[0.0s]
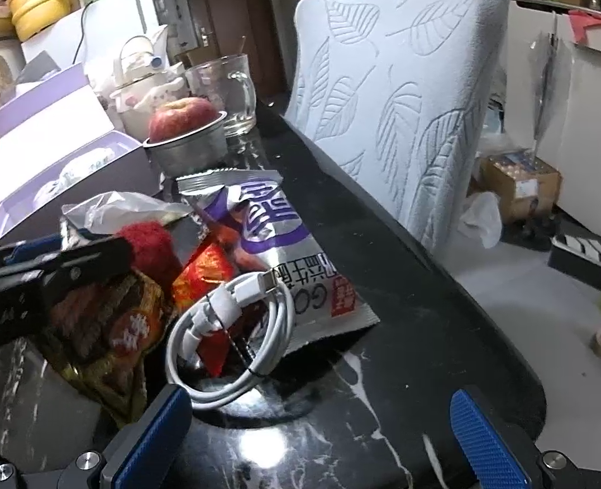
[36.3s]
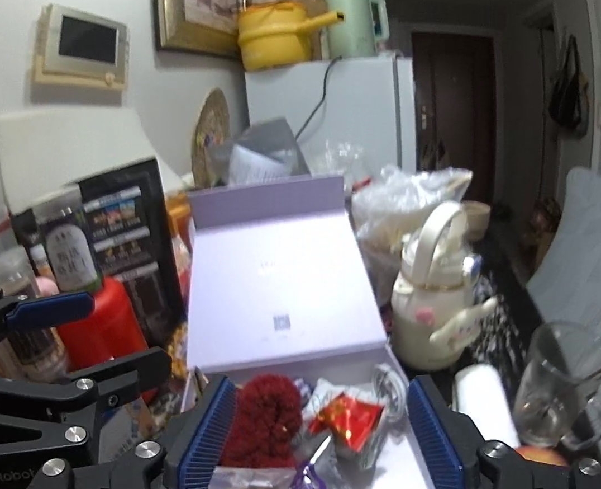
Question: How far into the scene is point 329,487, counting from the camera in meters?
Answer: 0.216

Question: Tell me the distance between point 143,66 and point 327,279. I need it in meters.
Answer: 0.658

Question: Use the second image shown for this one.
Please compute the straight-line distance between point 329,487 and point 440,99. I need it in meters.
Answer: 3.839

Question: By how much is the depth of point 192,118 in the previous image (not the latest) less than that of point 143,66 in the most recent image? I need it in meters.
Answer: 0.346

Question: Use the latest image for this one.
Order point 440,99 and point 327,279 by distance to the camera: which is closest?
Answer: point 327,279

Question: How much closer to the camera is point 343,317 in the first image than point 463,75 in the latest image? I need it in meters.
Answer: 2.931

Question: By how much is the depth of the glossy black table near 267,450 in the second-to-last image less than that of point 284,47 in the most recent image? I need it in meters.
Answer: 0.784

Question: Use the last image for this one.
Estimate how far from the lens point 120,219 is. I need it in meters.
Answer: 0.408

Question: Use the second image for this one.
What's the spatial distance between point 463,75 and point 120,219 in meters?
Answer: 3.783

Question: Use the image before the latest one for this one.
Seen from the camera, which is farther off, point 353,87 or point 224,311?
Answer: point 353,87

